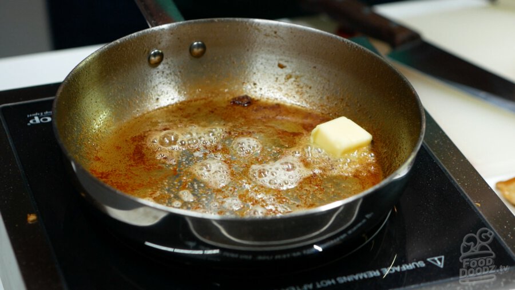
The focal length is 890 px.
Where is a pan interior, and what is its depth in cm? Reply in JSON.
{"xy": [237, 74], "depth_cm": 63.7}
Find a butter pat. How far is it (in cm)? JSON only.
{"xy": [340, 136], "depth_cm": 55.9}
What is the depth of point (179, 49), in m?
0.615
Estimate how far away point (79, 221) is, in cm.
50.9
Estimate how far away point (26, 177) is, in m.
0.533
